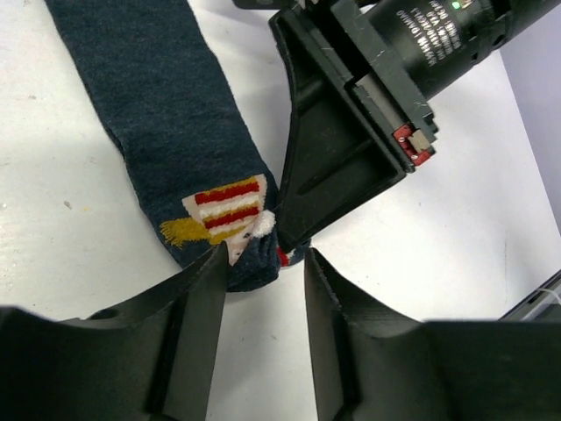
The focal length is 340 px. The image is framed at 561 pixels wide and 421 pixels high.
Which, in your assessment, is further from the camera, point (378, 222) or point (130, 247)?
point (378, 222)

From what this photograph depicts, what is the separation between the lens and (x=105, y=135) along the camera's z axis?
16.8 centimetres

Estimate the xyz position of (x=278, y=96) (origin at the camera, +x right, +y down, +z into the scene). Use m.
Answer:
(-0.001, -0.083, 0.246)

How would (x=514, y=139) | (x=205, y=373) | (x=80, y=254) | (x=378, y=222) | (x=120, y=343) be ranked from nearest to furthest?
(x=120, y=343) → (x=205, y=373) → (x=80, y=254) → (x=378, y=222) → (x=514, y=139)

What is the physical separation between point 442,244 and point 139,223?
0.923ft

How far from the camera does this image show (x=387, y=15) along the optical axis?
15.8 cm

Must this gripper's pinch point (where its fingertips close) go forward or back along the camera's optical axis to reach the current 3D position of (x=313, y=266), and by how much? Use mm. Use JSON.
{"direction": "back", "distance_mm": 32}

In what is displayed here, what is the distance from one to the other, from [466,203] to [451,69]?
0.849ft

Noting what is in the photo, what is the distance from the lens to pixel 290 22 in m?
0.16

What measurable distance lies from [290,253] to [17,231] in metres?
0.13

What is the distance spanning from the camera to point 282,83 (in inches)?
9.92

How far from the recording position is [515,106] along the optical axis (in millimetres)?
587

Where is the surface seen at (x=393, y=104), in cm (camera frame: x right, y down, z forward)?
(5.2, -4.9, 15.6)

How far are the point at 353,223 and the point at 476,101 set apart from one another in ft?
1.15

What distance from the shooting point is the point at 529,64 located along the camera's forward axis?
0.59 m

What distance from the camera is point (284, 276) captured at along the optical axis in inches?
8.36

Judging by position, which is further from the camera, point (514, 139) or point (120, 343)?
point (514, 139)

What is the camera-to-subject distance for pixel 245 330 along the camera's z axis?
189 mm

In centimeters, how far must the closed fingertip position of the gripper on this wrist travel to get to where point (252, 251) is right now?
2.9

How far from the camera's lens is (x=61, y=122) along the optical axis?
0.518 feet

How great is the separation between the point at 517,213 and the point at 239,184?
45.1 cm

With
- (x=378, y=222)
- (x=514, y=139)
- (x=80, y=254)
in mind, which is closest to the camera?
(x=80, y=254)

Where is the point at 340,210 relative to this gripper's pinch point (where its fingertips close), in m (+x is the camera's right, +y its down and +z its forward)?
(0.038, -0.019, 0.031)

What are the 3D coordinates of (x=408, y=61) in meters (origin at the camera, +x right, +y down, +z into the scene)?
(0.060, -0.070, 0.157)

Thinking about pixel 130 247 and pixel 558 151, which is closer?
pixel 130 247

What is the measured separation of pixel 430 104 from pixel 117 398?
0.42 metres

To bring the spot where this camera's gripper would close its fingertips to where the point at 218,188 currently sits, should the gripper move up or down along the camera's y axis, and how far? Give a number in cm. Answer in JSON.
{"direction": "up", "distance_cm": 3.1}
